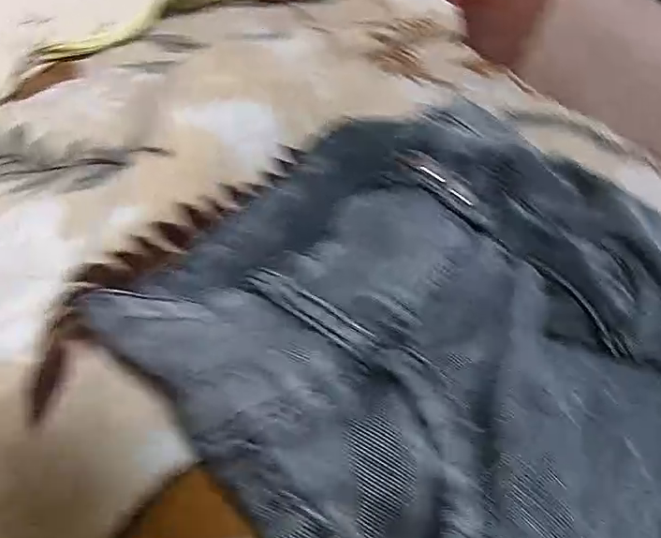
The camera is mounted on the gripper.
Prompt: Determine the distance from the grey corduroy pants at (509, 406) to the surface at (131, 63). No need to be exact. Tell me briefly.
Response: The grey corduroy pants at (509, 406) and the surface at (131, 63) are 334 mm apart.

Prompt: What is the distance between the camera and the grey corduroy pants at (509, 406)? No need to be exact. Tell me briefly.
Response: The grey corduroy pants at (509, 406) has a depth from the camera of 183 mm.

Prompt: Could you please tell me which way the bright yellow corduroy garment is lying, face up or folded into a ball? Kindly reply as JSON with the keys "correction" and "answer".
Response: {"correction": "The garment is grey, not bright yellow.", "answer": "It is lying spread out rather than folded into a ball."}

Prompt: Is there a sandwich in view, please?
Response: No, there isn't.

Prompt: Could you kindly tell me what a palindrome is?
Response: A palindrome is a word or phrase that reads the same forwards and backwards, such as "level".

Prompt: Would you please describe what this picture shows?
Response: A slightly blurry close view shows a piece of ribbed clothing lying on a patterned beige and brown fabric, with a row of dark, pointed teeth along the clothing's edge.

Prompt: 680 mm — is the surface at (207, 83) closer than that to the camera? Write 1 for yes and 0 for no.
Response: 1

